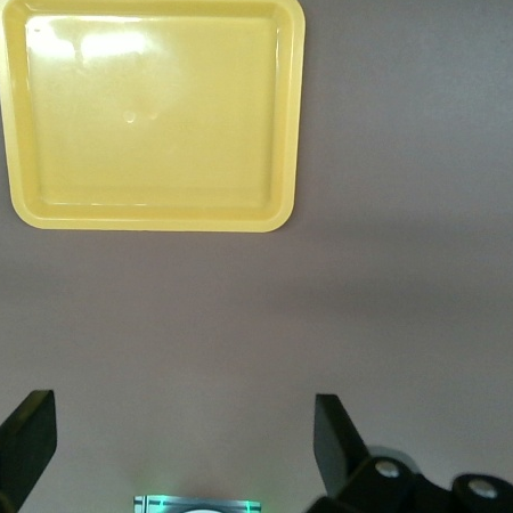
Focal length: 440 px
- Shift needed to aim at the yellow tray at [151, 96], excluding any forward motion? Reply in plain English.
- I'd say 6.4cm left and 18.7cm up.
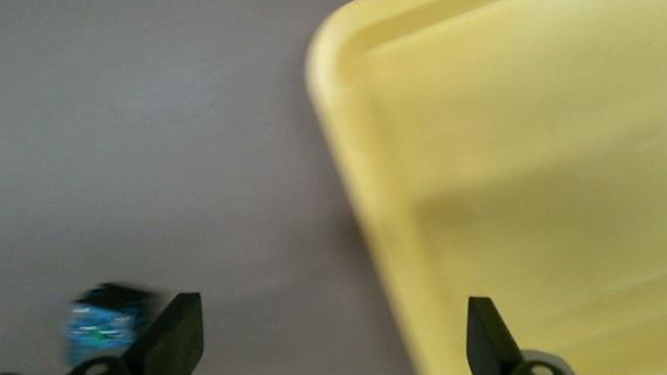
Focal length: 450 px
- Shift needed to aim at the yellow tray at [527, 103], excluding any forward motion? Reply in plain English.
- I'd say 10.5cm right and 7.0cm up.
